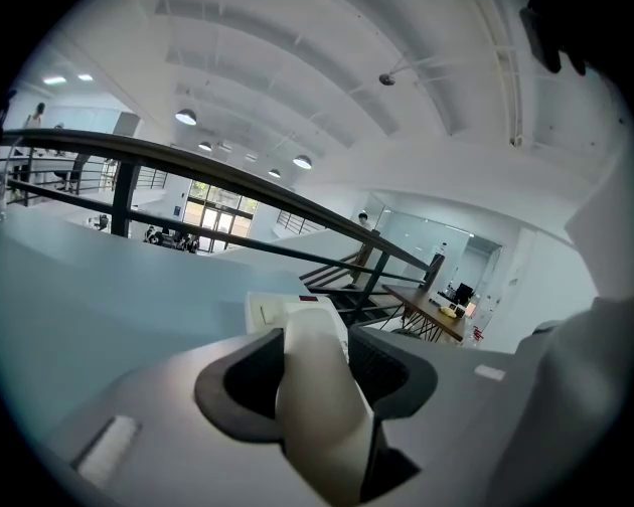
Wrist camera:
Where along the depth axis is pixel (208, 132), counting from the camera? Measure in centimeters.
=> roughly 381.1 cm
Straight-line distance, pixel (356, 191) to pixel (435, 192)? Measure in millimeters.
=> roughly 1899 mm
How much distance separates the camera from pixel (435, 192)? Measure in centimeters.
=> roughly 210.9 cm
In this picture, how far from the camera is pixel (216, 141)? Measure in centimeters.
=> roughly 417.7 cm
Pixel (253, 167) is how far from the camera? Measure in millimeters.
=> roughly 5255 mm
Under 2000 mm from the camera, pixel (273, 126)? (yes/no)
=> no
